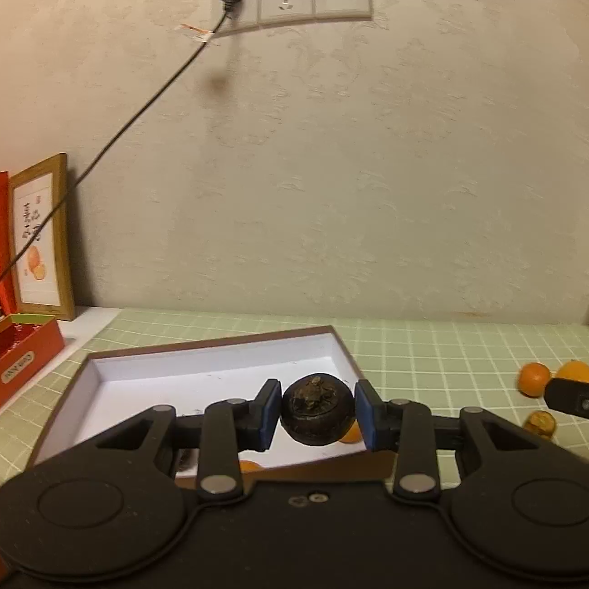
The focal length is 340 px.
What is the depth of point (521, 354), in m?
0.423
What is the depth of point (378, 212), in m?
0.496
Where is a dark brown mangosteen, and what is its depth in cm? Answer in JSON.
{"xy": [317, 408], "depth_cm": 13.5}
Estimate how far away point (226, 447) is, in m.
0.075
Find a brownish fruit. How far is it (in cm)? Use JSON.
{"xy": [539, 424], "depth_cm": 26.6}
